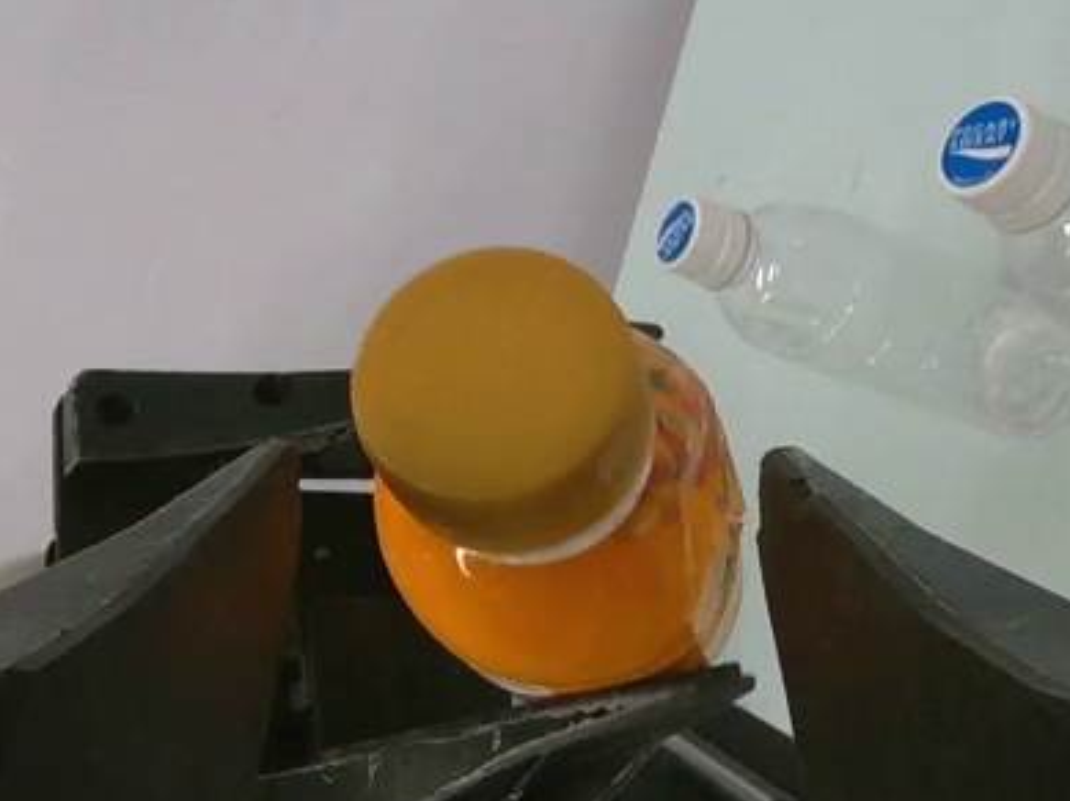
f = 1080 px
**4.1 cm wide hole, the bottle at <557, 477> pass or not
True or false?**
false

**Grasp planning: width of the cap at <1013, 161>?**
3.5 cm, roughly.

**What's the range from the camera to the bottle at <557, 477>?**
Close to 13.4 cm.

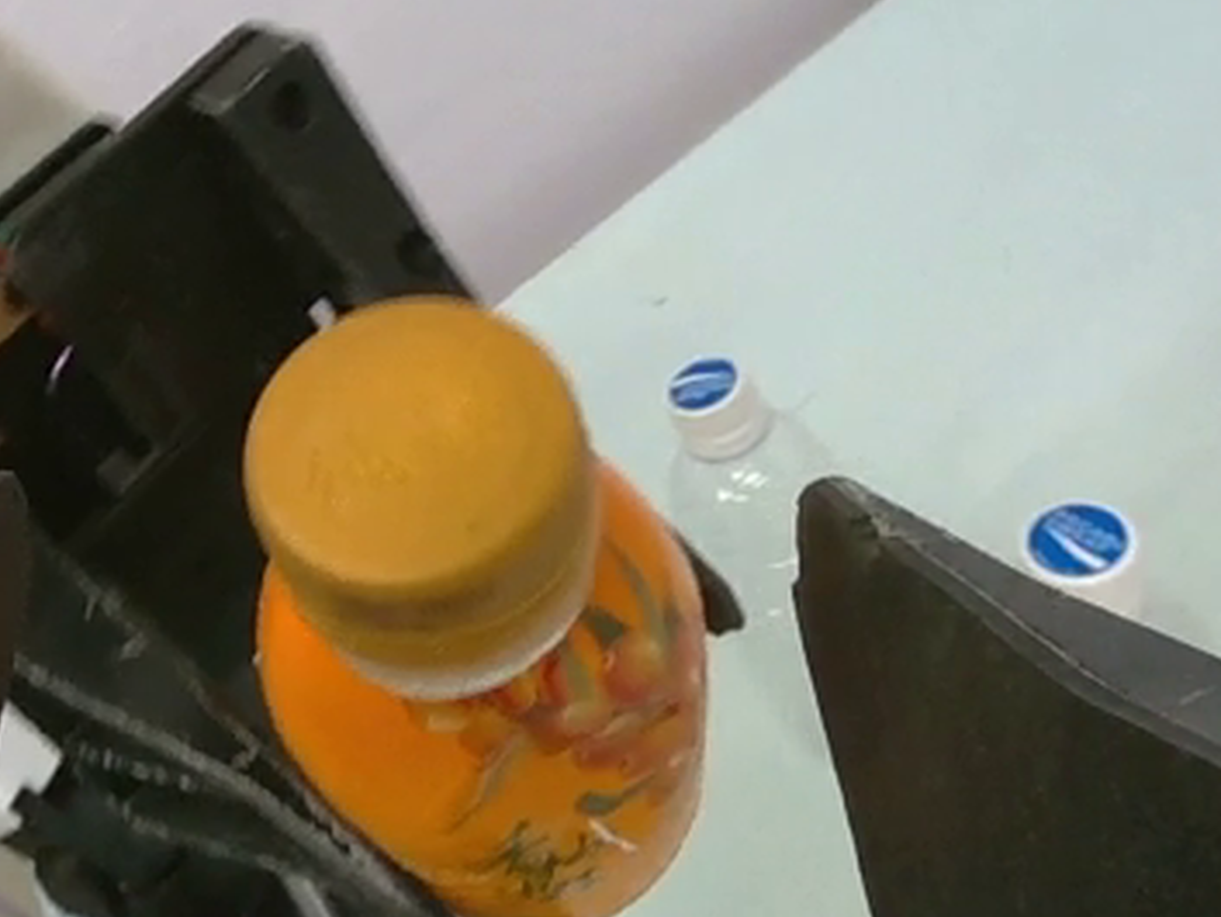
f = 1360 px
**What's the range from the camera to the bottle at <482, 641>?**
Close to 14.7 cm.

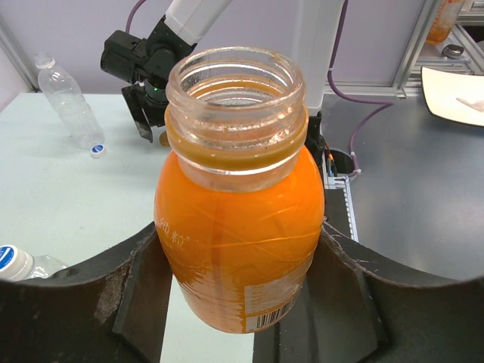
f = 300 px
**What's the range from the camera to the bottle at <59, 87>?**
Close to 55.3 cm.

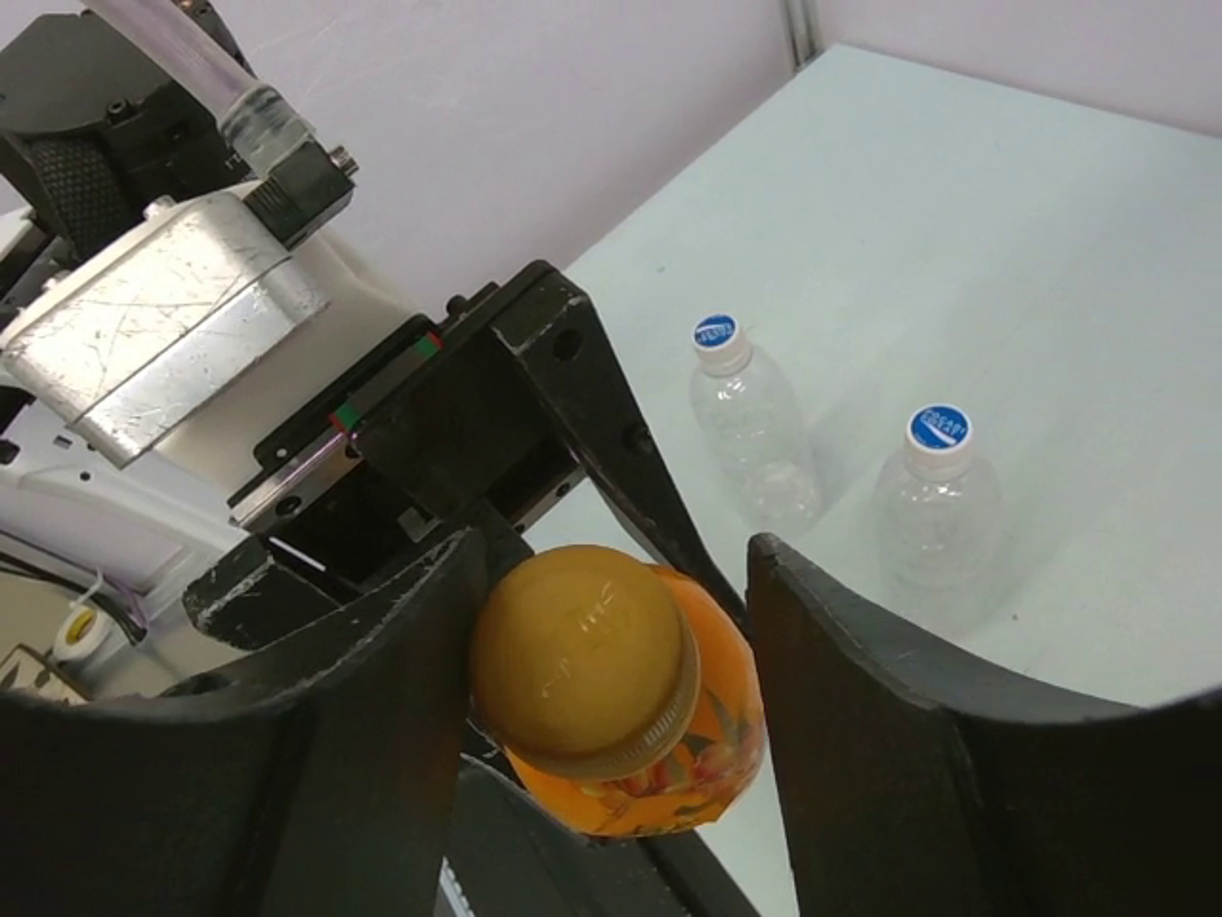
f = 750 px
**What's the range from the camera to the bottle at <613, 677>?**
Close to 12.3 cm.

